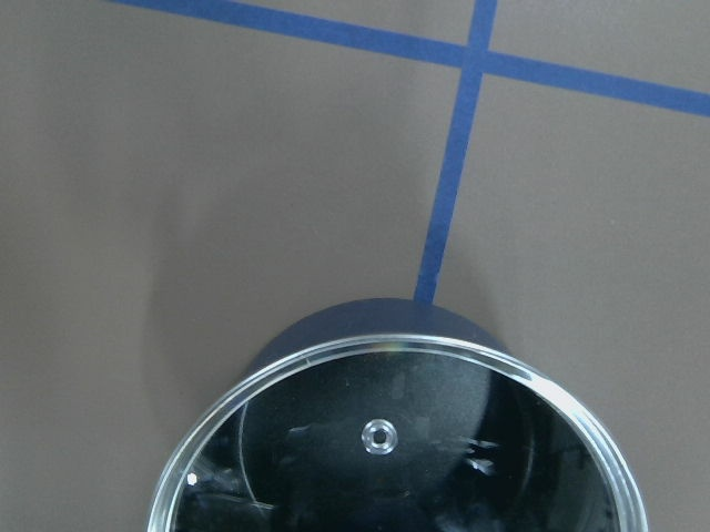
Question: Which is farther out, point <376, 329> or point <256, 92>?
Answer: Point <256, 92>

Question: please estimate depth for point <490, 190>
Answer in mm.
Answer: Roughly 244 millimetres

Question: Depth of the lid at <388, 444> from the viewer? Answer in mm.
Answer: Roughly 249 millimetres

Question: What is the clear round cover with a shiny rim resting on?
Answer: A dark round container

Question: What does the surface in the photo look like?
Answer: Plain greyish-beige with blue lines

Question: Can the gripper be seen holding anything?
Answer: No, no gripper fingers are visible holding anything.

